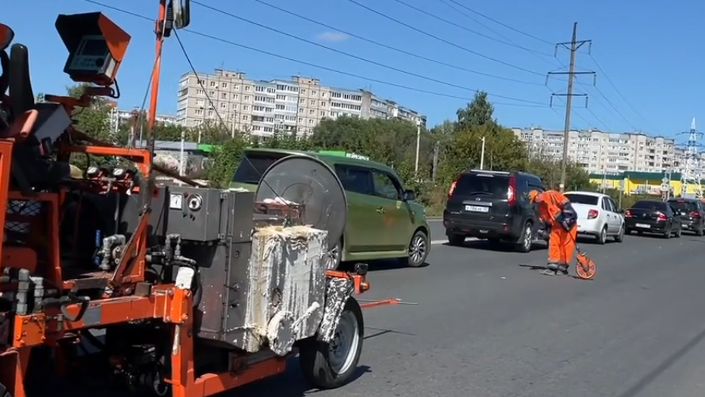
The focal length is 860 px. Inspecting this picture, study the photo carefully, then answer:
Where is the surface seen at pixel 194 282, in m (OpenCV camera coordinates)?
(-0.94, 0.51, 5.18)

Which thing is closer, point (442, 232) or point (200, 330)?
point (200, 330)

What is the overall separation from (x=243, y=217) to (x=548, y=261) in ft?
43.2

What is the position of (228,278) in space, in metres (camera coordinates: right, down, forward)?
(-0.75, 0.48, 5.23)

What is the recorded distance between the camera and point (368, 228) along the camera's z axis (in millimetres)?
14106

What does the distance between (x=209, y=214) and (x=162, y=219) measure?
0.30 meters

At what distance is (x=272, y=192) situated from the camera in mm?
6642

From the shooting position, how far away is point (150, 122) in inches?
189

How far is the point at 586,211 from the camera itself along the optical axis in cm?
2691

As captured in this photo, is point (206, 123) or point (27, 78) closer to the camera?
point (27, 78)

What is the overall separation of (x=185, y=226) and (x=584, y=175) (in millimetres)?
71832

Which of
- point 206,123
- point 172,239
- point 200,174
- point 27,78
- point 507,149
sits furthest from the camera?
point 507,149

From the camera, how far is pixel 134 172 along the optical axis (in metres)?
5.04

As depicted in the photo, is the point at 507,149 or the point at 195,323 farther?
the point at 507,149

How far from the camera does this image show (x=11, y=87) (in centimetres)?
416

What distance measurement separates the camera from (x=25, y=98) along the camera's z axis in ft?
13.7

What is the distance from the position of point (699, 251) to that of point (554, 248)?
43.7 ft

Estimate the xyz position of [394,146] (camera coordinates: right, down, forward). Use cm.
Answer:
(381, -468, 7719)

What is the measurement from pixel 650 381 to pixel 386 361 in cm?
245

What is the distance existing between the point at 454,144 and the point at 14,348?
66.6 metres

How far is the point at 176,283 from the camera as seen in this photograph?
200 inches

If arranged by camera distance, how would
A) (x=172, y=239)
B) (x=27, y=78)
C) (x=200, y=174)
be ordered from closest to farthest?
(x=27, y=78), (x=172, y=239), (x=200, y=174)

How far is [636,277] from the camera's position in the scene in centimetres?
1730
